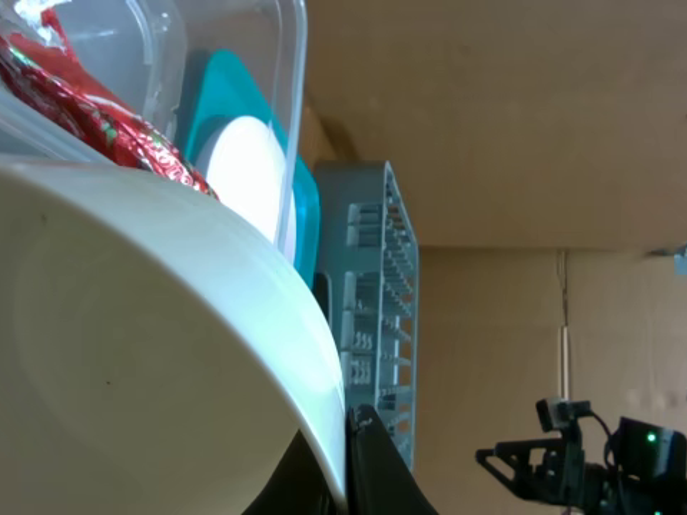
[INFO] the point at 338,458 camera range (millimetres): 67
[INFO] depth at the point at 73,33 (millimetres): 246
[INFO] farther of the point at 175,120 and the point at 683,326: point at 683,326
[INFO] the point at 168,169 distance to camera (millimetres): 216
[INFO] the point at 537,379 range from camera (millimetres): 1136
